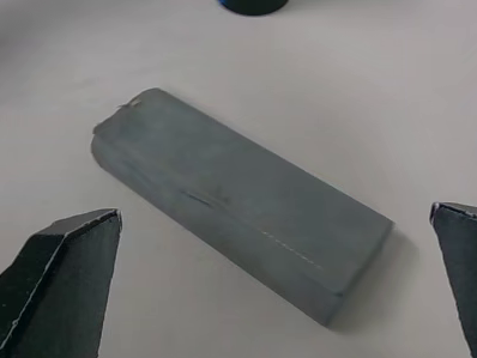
Tell me the width of the grey case in the real world. Tell me briefly. About 5.5 cm across.
